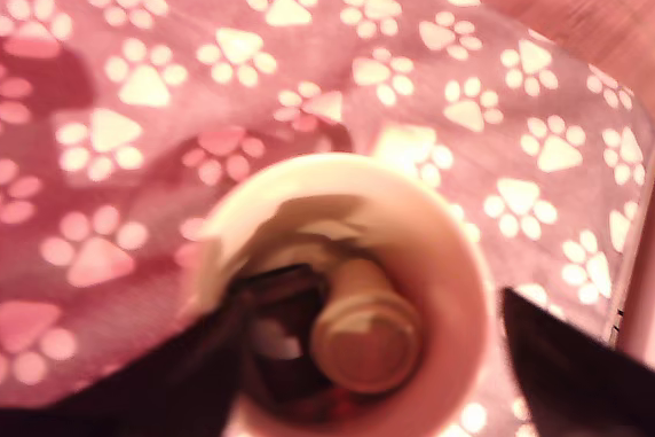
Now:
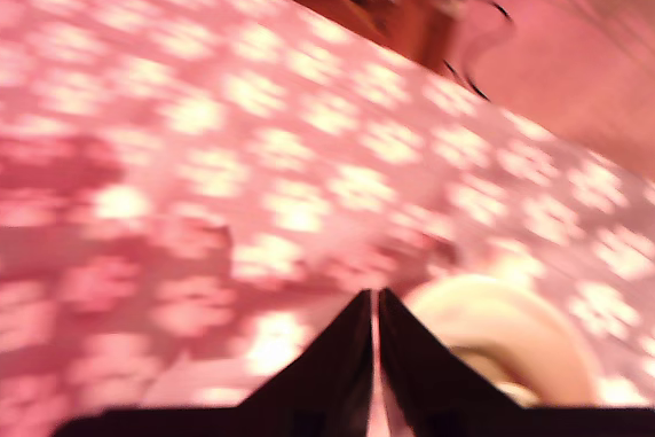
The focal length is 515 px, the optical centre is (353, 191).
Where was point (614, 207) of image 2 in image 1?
[543, 89]
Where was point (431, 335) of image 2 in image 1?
on the gripper
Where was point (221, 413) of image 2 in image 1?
on the gripper
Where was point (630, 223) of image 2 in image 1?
[561, 109]
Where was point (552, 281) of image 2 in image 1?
[461, 174]
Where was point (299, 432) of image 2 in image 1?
on the gripper
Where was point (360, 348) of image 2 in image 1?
on the gripper
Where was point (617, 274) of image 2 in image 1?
[541, 169]
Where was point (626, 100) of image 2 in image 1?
[579, 11]
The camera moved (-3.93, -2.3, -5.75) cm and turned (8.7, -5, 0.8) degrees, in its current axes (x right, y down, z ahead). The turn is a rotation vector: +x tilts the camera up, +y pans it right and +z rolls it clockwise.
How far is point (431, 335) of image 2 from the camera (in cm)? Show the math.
Match in image 1: it moves with the camera, so can't triangulate
Depth ≈ 10.1 cm
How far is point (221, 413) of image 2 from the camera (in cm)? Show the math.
Match in image 1: it moves with the camera, so can't triangulate
Depth ≈ 5.5 cm
